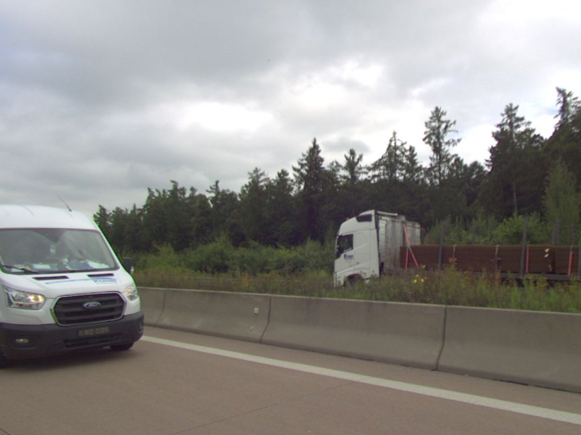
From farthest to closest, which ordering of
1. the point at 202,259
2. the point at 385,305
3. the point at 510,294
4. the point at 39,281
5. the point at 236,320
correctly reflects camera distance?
the point at 202,259, the point at 39,281, the point at 236,320, the point at 385,305, the point at 510,294

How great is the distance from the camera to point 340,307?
8135 millimetres

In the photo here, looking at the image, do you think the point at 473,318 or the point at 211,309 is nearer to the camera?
the point at 473,318

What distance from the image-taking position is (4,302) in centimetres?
1046

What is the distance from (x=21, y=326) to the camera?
10.9 m

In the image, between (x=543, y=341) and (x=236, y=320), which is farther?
(x=236, y=320)

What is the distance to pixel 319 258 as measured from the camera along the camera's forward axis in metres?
67.9

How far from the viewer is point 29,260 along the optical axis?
11.9 meters

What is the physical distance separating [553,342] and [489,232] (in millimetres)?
12995

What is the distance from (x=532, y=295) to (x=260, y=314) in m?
4.61

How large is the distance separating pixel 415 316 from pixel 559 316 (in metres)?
1.94

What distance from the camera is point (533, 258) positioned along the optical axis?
1702 cm

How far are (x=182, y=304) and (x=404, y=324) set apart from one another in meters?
5.55

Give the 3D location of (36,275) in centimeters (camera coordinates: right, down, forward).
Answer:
(-511, 117, 1128)

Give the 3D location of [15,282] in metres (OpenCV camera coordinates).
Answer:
(-5.24, 1.23, 10.73)

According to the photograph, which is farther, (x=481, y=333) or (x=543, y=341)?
(x=481, y=333)

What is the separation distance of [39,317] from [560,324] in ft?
30.7

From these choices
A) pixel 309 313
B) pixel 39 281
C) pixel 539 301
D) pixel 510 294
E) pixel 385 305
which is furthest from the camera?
pixel 39 281

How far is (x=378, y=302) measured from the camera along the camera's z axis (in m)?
7.63

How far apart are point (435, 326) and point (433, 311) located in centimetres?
20

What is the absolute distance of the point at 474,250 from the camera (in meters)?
18.6

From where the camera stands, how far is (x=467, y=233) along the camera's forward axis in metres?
21.0

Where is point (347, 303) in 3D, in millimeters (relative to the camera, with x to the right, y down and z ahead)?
(896, 1282, 8056)
